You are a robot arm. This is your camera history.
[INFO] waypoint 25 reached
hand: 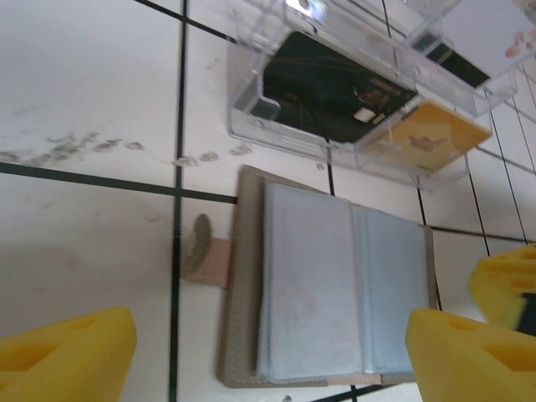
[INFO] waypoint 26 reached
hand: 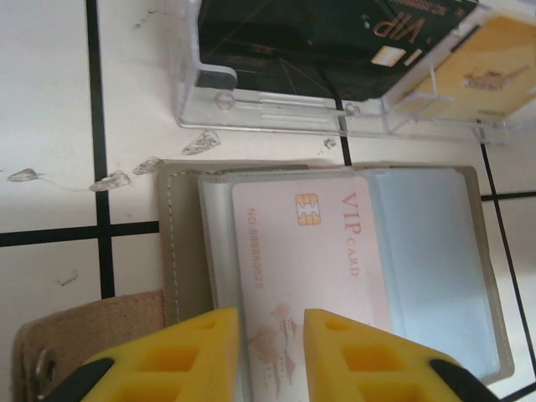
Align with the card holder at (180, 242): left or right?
left

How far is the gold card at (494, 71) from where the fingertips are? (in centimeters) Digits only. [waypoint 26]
14.9

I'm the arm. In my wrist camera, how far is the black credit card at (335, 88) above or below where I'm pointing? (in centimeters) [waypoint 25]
up 4.9

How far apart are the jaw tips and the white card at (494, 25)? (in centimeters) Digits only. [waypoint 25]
22.6

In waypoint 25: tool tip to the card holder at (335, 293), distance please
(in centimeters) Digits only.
9.0

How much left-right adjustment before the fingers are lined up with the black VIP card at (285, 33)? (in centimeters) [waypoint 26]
right 0.4

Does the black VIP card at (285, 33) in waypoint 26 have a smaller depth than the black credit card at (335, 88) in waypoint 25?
Yes

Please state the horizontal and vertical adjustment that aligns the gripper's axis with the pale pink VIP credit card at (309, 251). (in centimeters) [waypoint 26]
right 1.4, up 0.3

